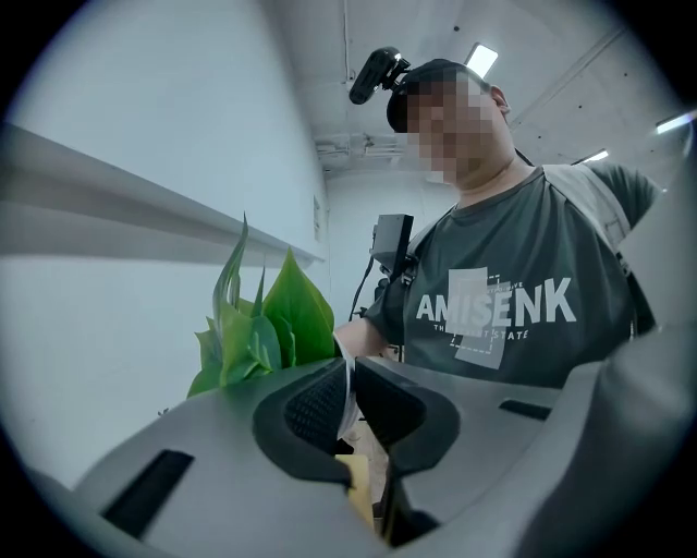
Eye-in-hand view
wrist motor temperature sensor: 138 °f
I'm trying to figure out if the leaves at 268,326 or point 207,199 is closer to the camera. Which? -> the leaves at 268,326
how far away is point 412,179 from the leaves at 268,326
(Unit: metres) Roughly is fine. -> 3.15 m
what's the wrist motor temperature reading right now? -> 138 °f
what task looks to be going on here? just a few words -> someone handling items with a gripper
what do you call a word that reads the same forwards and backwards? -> a palindrome
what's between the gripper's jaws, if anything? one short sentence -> there seems to be something thin and white between the black jaws.
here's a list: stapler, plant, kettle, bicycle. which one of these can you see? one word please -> plant
